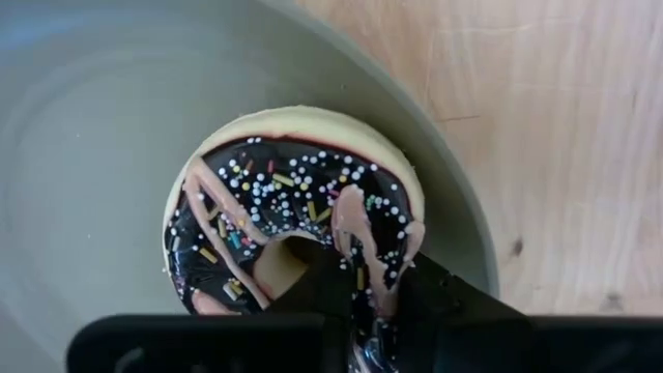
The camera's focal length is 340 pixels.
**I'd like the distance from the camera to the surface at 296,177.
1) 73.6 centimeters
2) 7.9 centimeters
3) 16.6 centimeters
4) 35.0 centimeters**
2

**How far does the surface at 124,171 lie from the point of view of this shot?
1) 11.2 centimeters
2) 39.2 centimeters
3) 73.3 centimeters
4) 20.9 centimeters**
1

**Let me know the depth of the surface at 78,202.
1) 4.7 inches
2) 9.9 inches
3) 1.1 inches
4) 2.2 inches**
1

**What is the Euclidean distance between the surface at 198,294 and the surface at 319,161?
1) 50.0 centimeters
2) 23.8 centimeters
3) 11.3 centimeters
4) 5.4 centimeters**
4

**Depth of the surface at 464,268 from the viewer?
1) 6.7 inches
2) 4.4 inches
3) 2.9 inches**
2

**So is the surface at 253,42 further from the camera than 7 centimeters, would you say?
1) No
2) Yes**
2

